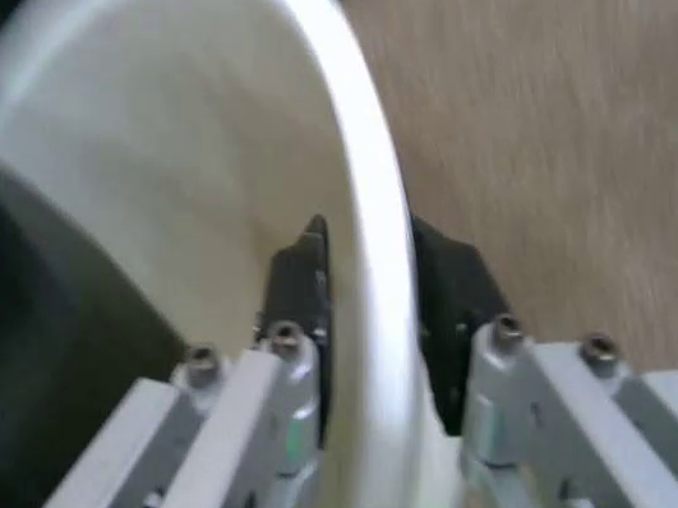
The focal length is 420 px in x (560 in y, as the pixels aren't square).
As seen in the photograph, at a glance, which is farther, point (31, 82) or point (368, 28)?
point (368, 28)

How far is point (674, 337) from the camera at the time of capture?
0.899 feet

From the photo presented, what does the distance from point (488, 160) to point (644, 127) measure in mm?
108

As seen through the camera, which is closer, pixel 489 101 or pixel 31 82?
pixel 31 82

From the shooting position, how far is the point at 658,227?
0.29 m

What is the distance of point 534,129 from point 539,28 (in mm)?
74

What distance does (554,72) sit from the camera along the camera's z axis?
347mm

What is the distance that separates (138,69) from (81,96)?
2.8cm

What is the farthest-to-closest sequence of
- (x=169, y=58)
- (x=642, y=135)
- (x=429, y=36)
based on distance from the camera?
(x=429, y=36), (x=642, y=135), (x=169, y=58)

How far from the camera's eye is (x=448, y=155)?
0.37 metres

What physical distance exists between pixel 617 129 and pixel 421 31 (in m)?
0.19

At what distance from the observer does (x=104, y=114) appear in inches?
6.69

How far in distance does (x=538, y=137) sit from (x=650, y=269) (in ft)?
0.35

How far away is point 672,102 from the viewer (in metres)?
0.30

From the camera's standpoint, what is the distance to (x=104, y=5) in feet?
0.48

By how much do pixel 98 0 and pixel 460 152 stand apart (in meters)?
0.29

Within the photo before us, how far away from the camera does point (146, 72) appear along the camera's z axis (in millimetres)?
160

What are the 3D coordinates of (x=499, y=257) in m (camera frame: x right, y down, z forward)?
(0.126, 0.002, 0.333)

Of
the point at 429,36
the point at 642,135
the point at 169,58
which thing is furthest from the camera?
the point at 429,36

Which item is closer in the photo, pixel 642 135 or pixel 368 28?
pixel 642 135

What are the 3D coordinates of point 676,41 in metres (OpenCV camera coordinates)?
(0.248, -0.118, 0.311)

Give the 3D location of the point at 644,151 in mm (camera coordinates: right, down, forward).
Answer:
(219, -55, 304)

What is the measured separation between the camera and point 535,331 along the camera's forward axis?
31.1 centimetres
